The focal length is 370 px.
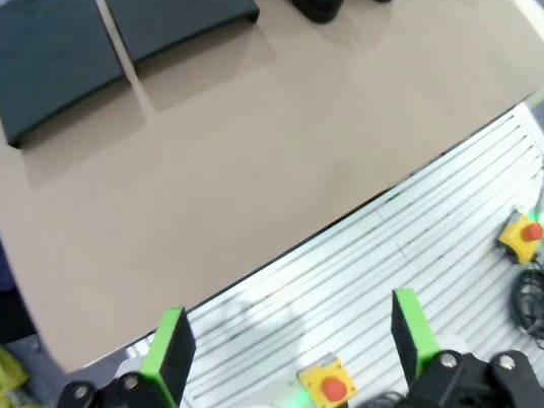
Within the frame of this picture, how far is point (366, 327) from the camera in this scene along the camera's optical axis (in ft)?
2.077

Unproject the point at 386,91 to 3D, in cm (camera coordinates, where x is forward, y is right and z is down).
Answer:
(58.3, 19.2, -19.0)

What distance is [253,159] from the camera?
0.539 metres

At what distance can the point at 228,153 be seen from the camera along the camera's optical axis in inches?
21.19

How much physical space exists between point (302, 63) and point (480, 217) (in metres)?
0.484

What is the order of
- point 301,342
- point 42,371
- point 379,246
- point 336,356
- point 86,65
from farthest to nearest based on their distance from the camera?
point 42,371 → point 379,246 → point 301,342 → point 336,356 → point 86,65

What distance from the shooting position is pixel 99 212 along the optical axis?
1.656 feet

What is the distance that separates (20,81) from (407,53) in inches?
26.03

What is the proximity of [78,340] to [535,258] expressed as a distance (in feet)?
2.897

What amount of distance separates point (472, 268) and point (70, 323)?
2.420ft

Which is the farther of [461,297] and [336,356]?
[461,297]

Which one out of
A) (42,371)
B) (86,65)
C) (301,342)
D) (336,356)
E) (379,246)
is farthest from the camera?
(42,371)

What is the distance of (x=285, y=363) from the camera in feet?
2.001

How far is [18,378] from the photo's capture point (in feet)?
3.781

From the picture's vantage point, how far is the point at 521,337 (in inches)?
25.20

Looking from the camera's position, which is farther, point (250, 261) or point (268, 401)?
point (268, 401)

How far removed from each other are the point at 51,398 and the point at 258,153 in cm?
147.5

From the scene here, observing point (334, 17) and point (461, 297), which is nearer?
point (334, 17)

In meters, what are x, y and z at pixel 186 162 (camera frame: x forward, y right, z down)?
(0.530, -0.127, -0.060)

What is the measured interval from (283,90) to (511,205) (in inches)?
22.29

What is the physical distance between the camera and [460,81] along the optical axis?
0.604 meters

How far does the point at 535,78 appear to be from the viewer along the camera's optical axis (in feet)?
2.071

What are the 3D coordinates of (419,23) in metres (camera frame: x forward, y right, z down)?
(0.626, 0.289, -0.357)
